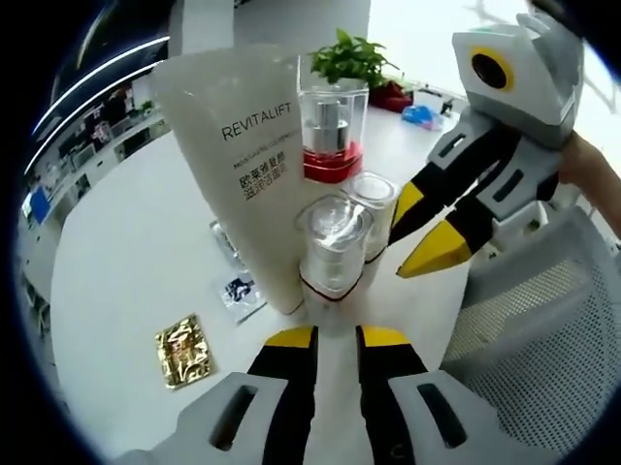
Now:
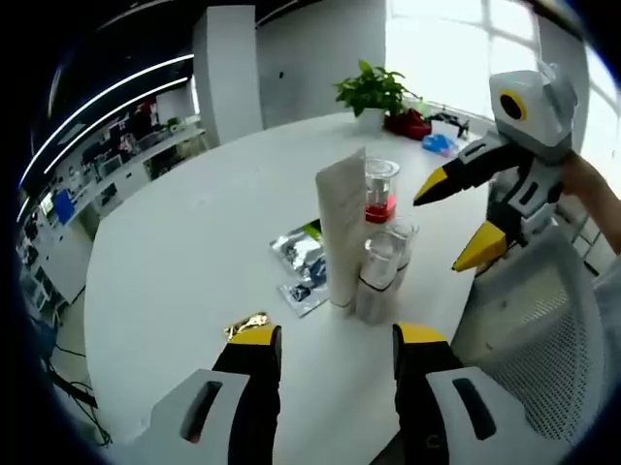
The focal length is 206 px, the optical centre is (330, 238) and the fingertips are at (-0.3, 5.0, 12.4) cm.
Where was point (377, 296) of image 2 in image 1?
[333, 304]
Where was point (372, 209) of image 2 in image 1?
[318, 158]
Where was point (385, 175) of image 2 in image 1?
[340, 100]
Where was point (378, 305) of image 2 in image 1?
[337, 311]
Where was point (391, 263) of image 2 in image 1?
[348, 256]
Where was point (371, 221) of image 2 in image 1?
[317, 179]
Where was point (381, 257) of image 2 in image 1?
[331, 248]
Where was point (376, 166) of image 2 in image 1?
[322, 86]
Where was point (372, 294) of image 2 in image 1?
[324, 301]
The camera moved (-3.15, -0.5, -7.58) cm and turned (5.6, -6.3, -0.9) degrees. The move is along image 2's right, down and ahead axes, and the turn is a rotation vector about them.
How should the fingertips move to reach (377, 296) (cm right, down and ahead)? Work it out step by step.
Same point in image 1: (333, 304)
Lens distortion: small
Corrected for the turn = (333, 304) rotated by (-5.6, 6.3, 0.9) degrees = (355, 328)
Parallax in y = 328 - 296 = 32 px
Pixels from centre = 328 - 238 = 90 px
Depth = (focal length · move down - pixels from centre · move ahead) / parallax = (206 · (-0.5) - 90 · (-7.58)) / 32 = (-103 - (-682.2)) / 32 = 579.2 / 32 = 18.1 cm
Right of the camera ≈ 4.4 cm
Down from the camera ≈ 5.4 cm
Offset = (right, down, depth) - fingertips = (4.4, 5.4, 18.1) - (-0.3, 5.0, 12.4) = (4.7, 0.4, 5.7) cm
Between the fingers? no
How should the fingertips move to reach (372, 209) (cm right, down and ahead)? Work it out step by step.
Same point in image 1: (318, 158)
Lens distortion: small
Corrected for the turn = (318, 158) rotated by (-5.6, 6.3, 0.9) degrees = (342, 180)
Parallax in x = 342 - 372 = -30 px
Pixels from centre = 342 - 330 = 12 px
Depth = (focal length · move right - pixels from centre · move ahead) / parallax = (206 · (-3.15) - 12 · (-7.58)) / (-30) = (-648.9 - (-90.96)) / (-30) = -557.94 / (-30) = 18.6 cm
Right of the camera = (x - centre x) · depth / focal length = (372 - 330) · 18.6 / 206 = 3.8 cm
Down from the camera = (y - centre y) · depth / focal length = (209 - 238) · 18.6 / 206 = -2.6 cm
Offset = (right, down, depth) - fingertips = (3.8, -2.6, 18.6) - (-0.3, 5.0, 12.4) = (4.1, -7.6, 6.2) cm
Between the fingers? no
